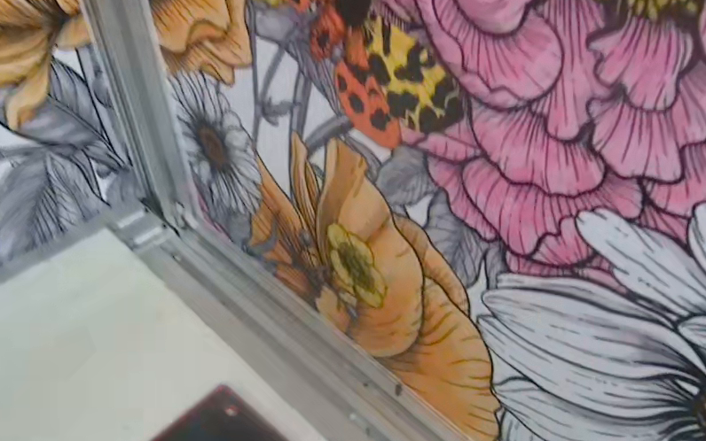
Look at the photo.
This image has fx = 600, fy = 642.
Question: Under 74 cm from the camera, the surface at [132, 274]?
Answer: Yes

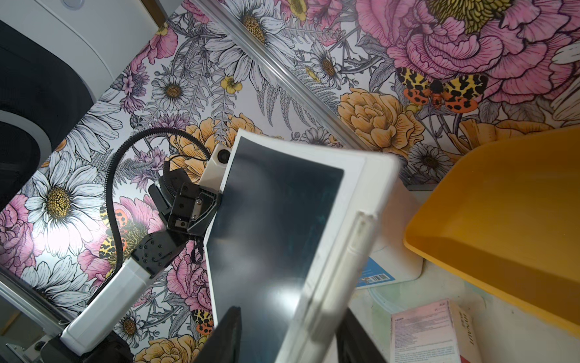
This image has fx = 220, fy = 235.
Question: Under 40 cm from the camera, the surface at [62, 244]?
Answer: No

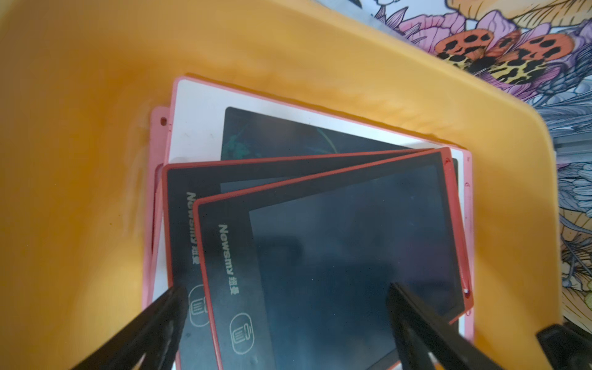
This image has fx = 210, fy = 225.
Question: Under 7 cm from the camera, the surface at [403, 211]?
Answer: No

